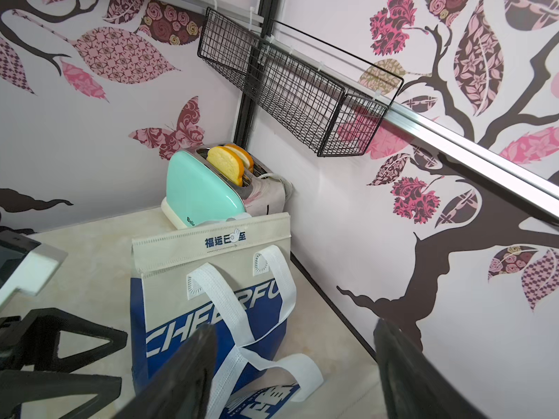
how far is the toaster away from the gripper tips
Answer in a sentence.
It measures 446 mm.
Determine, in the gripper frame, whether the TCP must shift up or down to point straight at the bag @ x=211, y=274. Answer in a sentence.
In the gripper frame, the vertical direction toward the bag @ x=211, y=274 is down.
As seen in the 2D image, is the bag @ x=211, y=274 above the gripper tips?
Yes.
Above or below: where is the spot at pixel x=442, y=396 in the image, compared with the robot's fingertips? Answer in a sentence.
The spot at pixel x=442, y=396 appears below the robot's fingertips in the image.
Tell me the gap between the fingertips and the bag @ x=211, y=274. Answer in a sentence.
The fingertips are 172 mm from the bag @ x=211, y=274.
